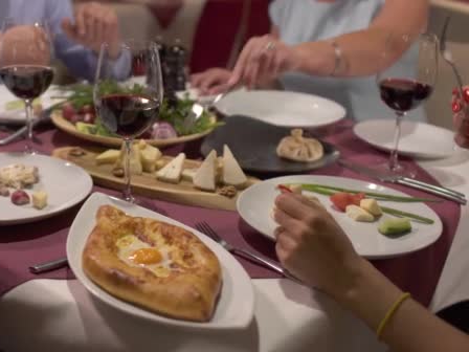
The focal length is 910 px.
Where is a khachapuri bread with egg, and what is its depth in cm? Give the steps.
Location: (153, 265)
Opposite edges: (90, 235), (216, 297)
Size in pixels = sqrt((216 - 90)**2 + (297 - 235)**2) = 140 px
Actual size ~ 15.8 cm
Distance = focal length * actual size / size in pixels = 910 * 15.8 / 140 = 102.7 cm
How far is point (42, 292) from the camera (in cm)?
104.8
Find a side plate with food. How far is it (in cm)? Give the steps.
Location: (352, 213)
Opposite edges: (241, 194), (442, 229)
Size in pixels = sqrt((442 - 241)**2 + (229 - 194)**2) = 204 px
Actual size ~ 27.3 cm
Distance = focal length * actual size / size in pixels = 910 * 27.3 / 204 = 121.8 cm
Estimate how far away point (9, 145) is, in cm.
148.2
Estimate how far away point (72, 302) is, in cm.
103.4
